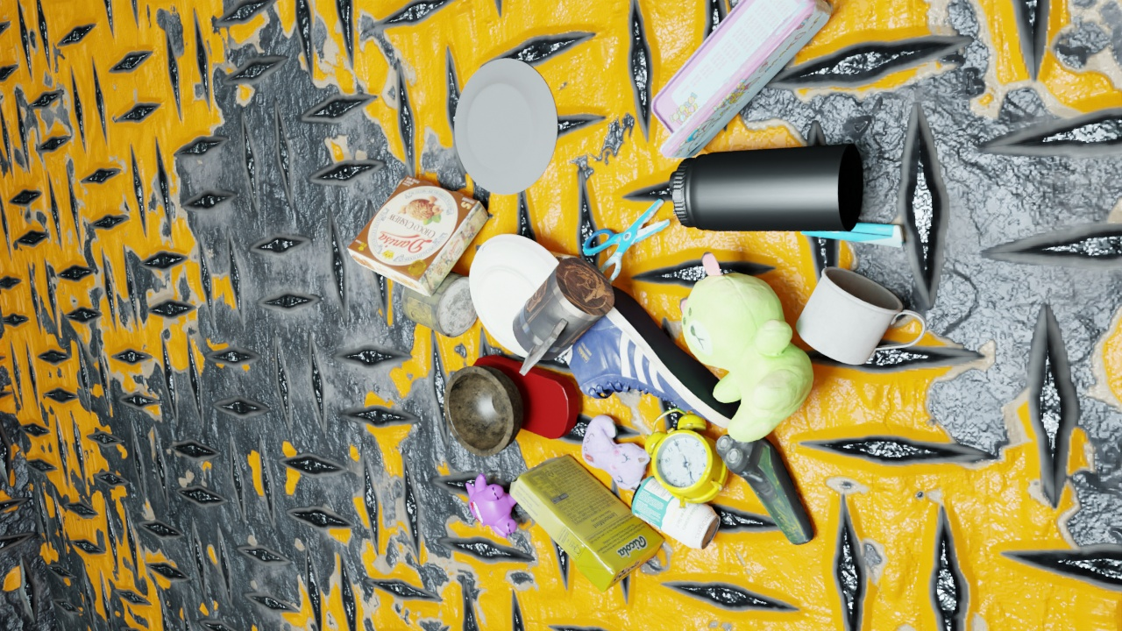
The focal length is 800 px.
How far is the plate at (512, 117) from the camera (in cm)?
107.9
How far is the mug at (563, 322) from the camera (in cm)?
93.9
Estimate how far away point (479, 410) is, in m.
1.049
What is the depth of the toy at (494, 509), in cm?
116.6
